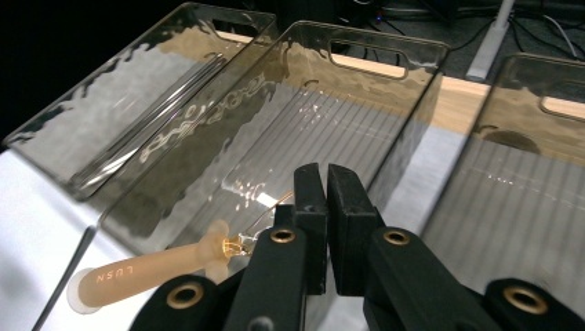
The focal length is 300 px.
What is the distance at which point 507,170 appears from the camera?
24.6 cm

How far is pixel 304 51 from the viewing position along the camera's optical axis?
0.328 meters

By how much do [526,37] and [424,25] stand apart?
42.0cm

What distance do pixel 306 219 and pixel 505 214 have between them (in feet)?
0.719

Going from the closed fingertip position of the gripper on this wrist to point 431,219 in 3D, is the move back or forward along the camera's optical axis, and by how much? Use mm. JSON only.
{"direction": "forward", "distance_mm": 120}

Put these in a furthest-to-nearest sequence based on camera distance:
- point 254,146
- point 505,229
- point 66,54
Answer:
point 66,54, point 254,146, point 505,229

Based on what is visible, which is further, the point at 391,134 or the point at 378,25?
the point at 378,25

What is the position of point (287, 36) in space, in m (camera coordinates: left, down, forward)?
(0.005, -0.131, 0.304)

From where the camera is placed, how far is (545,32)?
1243mm

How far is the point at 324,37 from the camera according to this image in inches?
12.00

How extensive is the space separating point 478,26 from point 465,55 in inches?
8.56

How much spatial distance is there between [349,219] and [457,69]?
140.2 cm

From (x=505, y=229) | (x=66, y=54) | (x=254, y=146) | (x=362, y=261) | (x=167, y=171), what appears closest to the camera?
(x=362, y=261)

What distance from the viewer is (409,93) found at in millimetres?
291

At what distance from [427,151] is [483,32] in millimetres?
1413

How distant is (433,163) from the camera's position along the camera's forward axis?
0.264 metres

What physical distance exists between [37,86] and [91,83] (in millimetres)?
530

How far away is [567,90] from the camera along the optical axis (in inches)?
8.57

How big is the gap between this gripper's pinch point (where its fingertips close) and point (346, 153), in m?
0.182

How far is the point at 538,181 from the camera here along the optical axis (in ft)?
0.772

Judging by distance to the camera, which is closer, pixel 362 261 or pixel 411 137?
pixel 362 261

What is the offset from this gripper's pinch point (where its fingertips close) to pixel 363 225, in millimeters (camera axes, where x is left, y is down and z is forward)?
(-9, 8, -39)

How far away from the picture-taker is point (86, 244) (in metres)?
0.292

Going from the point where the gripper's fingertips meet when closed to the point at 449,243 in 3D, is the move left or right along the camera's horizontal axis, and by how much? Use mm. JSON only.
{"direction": "right", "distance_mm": 108}

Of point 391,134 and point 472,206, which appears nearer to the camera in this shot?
point 472,206

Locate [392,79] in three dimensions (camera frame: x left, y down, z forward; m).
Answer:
(-0.099, -0.085, 0.294)

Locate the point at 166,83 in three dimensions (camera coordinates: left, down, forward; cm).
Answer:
(17.2, -11.2, 40.8)
